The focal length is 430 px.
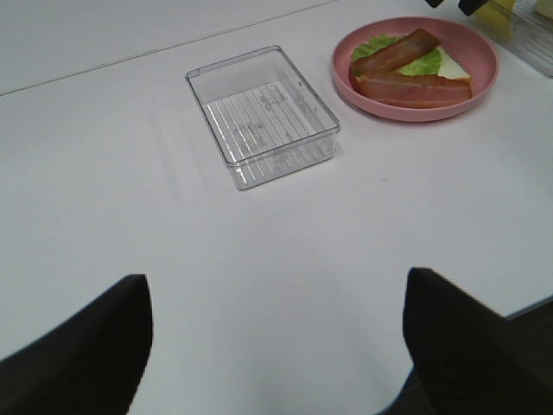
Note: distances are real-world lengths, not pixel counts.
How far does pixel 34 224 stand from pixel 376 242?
0.367 m

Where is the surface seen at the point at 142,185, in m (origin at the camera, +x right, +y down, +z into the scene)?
(-0.154, -0.004, 0.497)

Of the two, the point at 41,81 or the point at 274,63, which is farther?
the point at 41,81

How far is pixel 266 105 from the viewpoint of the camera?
572 millimetres

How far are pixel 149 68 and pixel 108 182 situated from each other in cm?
23.3

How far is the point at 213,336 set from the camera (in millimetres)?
370

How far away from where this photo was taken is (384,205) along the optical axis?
44.6 centimetres

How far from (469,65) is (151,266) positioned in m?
0.473

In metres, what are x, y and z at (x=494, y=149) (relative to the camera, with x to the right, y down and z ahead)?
(0.247, -0.044, 0.483)

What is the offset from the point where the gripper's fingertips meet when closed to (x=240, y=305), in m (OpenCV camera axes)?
(-0.031, 0.074, 0.265)

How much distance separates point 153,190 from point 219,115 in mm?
143

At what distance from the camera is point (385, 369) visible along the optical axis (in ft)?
1.116

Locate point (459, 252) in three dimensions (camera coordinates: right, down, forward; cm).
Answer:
(17.2, 6.0, 40.1)

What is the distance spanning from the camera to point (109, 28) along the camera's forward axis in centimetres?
74.6

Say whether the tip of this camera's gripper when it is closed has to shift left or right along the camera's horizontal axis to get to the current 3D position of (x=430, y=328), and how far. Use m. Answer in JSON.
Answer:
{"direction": "right", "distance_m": 0.038}

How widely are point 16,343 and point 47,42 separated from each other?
1.786 ft

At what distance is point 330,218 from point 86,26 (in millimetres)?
595

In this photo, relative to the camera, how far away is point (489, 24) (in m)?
0.625

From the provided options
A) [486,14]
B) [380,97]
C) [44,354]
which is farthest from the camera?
[486,14]

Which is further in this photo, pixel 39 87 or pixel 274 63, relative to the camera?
pixel 39 87

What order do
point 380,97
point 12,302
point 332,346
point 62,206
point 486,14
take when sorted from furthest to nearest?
point 486,14 → point 380,97 → point 62,206 → point 12,302 → point 332,346

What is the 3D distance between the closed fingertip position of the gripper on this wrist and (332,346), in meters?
0.259

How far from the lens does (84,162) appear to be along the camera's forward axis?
53.1 centimetres

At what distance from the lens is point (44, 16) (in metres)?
0.801

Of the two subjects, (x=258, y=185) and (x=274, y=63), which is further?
(x=274, y=63)

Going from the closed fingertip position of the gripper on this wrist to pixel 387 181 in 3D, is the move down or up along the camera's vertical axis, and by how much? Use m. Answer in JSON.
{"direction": "up", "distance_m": 0.040}

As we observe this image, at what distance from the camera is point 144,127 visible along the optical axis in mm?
565
